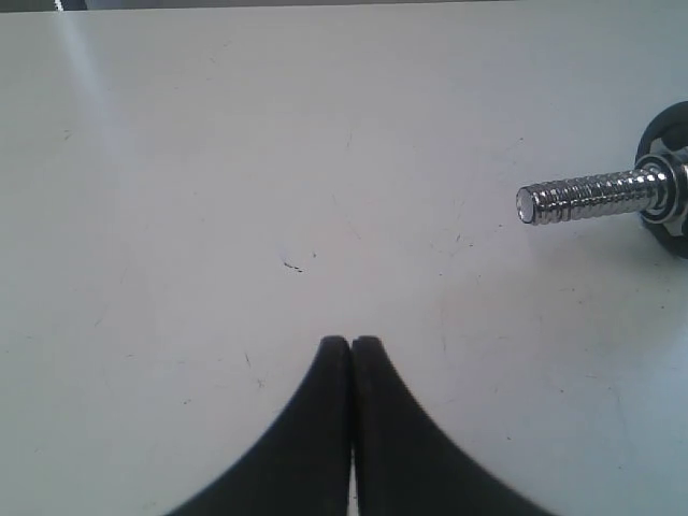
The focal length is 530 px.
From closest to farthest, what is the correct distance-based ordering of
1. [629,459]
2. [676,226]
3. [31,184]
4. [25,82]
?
[629,459]
[676,226]
[31,184]
[25,82]

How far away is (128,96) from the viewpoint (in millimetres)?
496

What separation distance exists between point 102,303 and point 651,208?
31.8 cm

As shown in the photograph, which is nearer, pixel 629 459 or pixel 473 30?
pixel 629 459

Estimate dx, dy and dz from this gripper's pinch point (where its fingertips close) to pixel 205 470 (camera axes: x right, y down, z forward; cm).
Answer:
(-6.1, 7.1, 11.2)

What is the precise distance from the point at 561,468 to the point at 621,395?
0.053 m

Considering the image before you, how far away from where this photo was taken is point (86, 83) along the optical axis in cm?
51.7

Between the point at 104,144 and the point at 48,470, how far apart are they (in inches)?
10.77

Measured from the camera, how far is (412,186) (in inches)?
15.16

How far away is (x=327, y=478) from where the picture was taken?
0.067 metres

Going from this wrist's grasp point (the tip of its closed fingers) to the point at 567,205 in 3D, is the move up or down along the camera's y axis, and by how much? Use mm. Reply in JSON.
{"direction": "up", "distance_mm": 47}

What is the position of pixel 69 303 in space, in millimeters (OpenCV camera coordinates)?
(-155, 40, 303)

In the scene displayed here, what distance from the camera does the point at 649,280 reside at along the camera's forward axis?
314mm

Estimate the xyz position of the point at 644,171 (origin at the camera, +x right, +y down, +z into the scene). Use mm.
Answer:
(171, -35, 303)

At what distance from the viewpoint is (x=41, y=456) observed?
0.236m

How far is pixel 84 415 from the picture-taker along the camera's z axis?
251 mm

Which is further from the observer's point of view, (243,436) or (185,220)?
(185,220)

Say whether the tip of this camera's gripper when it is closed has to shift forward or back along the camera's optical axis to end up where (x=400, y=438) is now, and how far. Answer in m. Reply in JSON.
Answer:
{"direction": "back", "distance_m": 0.043}

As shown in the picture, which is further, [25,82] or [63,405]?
[25,82]

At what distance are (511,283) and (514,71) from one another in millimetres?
286

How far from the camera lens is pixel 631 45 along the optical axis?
0.556 meters

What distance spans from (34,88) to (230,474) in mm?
549

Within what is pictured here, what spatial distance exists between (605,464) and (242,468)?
8.64 inches

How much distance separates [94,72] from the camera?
0.535m

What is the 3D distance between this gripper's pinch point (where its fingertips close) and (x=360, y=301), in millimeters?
183

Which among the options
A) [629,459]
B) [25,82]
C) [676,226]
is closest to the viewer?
[629,459]

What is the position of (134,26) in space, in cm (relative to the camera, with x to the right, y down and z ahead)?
(-24.2, -24.3, 62.4)
